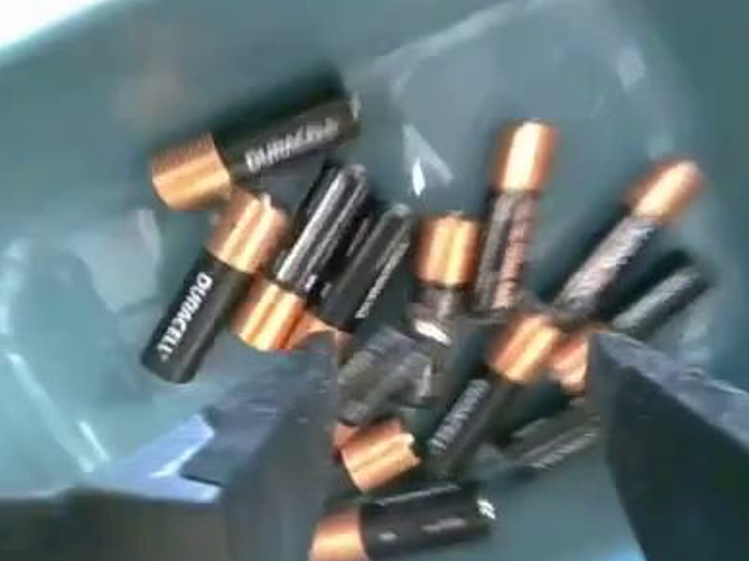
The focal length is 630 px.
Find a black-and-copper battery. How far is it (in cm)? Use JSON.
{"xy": [251, 226], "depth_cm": 15.0}
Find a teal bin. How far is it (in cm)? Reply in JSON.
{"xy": [641, 24], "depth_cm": 15.9}
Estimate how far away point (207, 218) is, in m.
0.156
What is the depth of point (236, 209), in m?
0.150
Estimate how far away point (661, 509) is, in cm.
8.1
